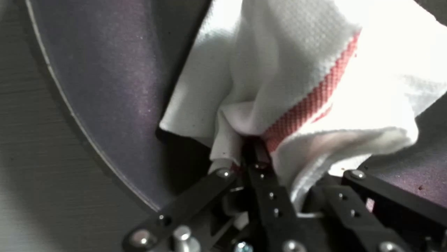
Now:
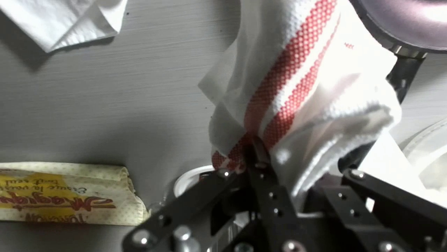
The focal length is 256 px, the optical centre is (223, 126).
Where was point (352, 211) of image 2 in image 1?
on the gripper
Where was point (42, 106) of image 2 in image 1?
out of view
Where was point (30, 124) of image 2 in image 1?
out of view
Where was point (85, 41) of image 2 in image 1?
out of view
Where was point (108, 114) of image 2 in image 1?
out of view
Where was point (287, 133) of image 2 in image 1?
moved
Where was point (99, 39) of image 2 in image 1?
out of view
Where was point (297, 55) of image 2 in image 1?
moved
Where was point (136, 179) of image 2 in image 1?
out of view
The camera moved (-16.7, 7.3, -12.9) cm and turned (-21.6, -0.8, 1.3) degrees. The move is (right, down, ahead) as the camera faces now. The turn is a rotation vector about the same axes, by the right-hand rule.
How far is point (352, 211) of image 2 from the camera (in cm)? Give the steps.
In image 1: it moves with the camera, so can't triangulate
Estimated depth ≈ 9.0 cm
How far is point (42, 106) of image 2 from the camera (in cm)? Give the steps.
In image 1: out of view, so can't triangulate
Estimated depth ≈ 42.2 cm
